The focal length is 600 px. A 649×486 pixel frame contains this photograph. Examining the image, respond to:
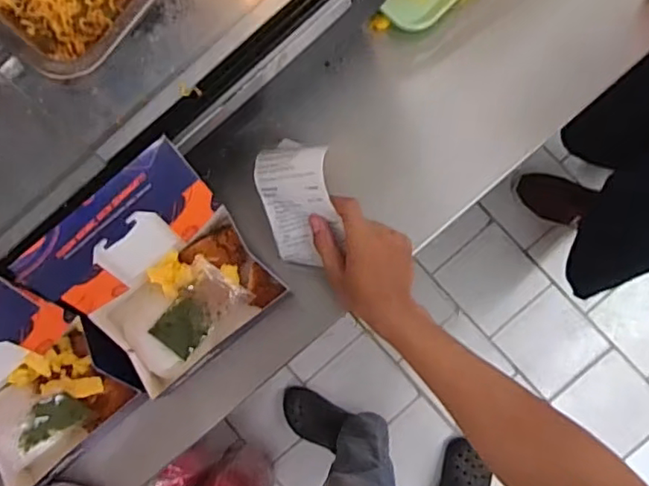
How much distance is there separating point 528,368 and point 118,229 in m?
1.214

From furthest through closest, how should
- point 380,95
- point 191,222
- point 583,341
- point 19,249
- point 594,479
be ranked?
point 583,341, point 380,95, point 191,222, point 19,249, point 594,479

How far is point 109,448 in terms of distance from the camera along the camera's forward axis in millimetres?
643

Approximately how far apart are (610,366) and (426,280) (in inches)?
19.01

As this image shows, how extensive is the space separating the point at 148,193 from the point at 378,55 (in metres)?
0.313

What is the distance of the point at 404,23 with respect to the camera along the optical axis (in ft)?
2.252

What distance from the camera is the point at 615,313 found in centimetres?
148.5

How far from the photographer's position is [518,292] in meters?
1.500

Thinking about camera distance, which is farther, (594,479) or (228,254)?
(228,254)

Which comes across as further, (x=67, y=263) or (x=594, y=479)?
(x=67, y=263)

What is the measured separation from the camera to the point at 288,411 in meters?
1.469

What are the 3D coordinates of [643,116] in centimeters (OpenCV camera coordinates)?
(51.1, -19.9, 102.9)

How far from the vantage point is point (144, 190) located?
531 millimetres

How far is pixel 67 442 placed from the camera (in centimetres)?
61.2

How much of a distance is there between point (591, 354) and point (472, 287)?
12.74 inches

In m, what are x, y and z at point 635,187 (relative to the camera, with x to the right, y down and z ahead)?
(0.523, -0.088, 1.064)

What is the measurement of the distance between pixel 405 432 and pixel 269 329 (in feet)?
2.932

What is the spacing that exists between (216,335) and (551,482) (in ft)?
1.106

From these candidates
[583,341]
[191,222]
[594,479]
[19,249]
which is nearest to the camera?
[594,479]

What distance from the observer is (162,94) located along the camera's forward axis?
53.4 centimetres

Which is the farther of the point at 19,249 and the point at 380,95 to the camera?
the point at 380,95

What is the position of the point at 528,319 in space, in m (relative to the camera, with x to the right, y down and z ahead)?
(0.495, 0.193, 1.490)

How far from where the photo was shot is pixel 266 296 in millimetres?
627
